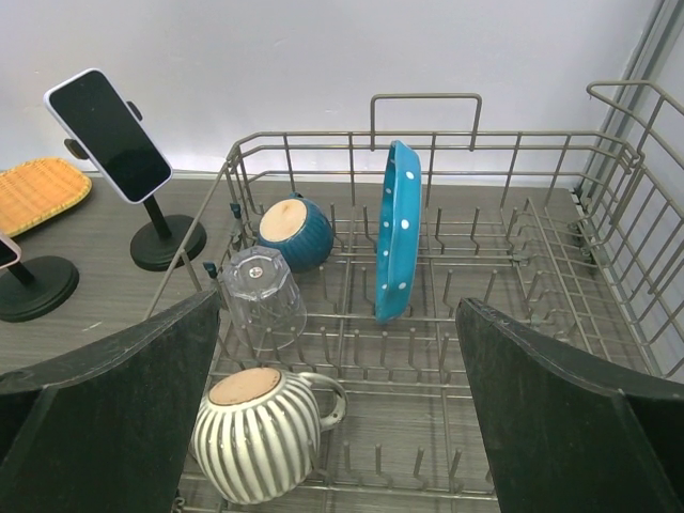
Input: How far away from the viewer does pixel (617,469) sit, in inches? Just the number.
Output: 2.5
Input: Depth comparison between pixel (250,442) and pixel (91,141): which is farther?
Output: pixel (91,141)
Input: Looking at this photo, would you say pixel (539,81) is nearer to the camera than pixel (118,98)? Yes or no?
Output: No.
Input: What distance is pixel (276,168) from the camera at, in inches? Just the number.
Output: 30.4
